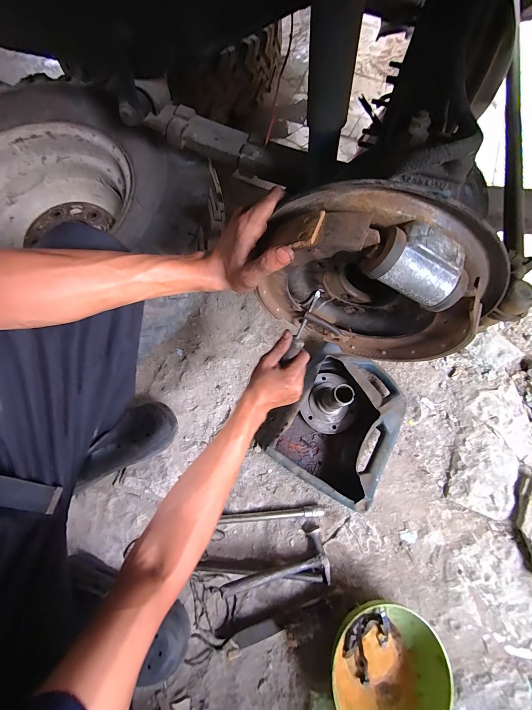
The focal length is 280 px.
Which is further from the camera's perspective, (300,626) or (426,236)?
(300,626)

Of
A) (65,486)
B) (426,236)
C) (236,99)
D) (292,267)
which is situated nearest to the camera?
(426,236)

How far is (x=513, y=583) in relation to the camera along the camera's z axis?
0.555 metres

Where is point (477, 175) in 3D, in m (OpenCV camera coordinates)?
(0.223, -0.189, 0.299)

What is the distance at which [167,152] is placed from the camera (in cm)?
61.0

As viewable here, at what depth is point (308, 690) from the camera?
500mm

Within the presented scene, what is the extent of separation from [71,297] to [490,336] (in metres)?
0.851

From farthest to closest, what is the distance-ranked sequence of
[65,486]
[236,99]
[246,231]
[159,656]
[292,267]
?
1. [236,99]
2. [159,656]
3. [65,486]
4. [292,267]
5. [246,231]

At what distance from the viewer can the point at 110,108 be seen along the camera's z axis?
2.195ft

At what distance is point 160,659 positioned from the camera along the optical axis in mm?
447

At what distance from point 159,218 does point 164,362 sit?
12.73 inches

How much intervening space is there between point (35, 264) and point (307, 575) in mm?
642

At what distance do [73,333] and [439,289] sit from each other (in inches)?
15.65

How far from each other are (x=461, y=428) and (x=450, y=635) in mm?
389

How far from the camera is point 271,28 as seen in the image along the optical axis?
905 millimetres

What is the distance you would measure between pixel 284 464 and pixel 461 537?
1.337ft

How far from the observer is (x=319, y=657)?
0.509 metres

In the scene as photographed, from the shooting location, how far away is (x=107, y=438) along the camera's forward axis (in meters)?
0.511

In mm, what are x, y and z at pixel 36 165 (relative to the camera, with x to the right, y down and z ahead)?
(-581, -478, 715)

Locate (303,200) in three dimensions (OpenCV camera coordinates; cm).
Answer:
(3.6, -14.8, 27.1)

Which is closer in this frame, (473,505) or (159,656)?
(159,656)

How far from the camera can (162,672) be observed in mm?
443

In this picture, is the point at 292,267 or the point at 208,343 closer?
the point at 292,267
